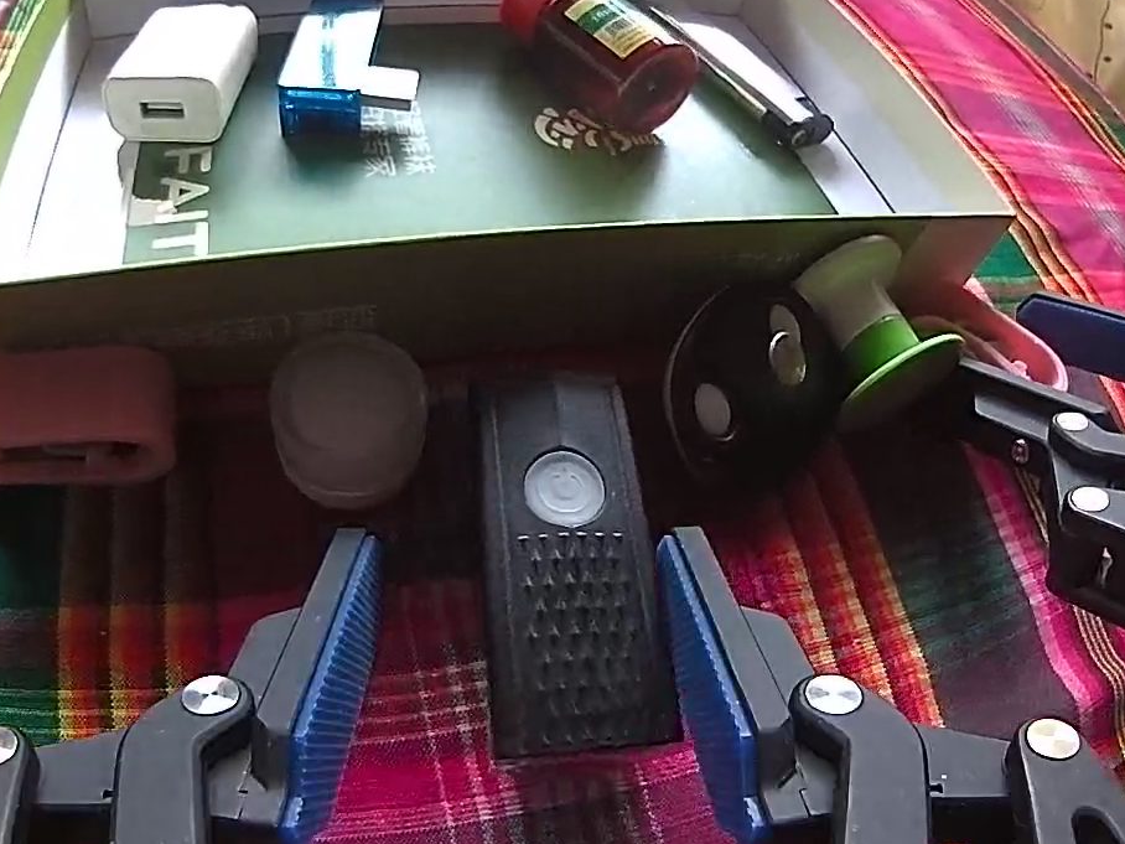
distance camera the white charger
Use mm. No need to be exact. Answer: 166 mm.
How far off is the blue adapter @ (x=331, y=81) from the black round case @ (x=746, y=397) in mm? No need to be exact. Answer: 125 mm.
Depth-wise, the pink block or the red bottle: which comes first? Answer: The pink block.
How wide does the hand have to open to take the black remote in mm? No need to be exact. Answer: 26 mm.
